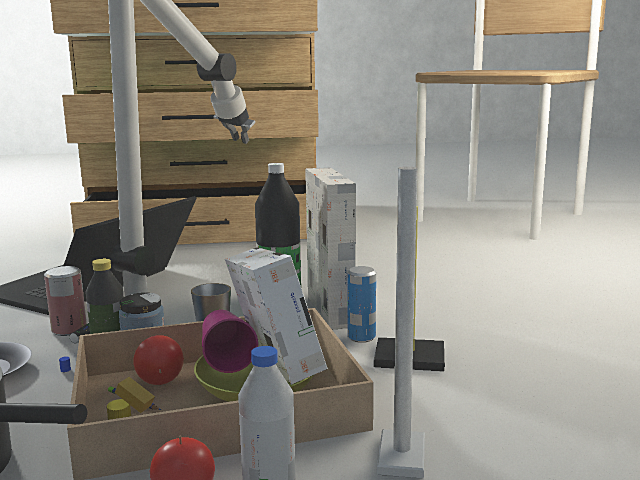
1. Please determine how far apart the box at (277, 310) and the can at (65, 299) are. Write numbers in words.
fifty-five centimetres
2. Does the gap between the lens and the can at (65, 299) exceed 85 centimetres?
yes
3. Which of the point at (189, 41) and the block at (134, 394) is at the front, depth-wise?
the block at (134, 394)
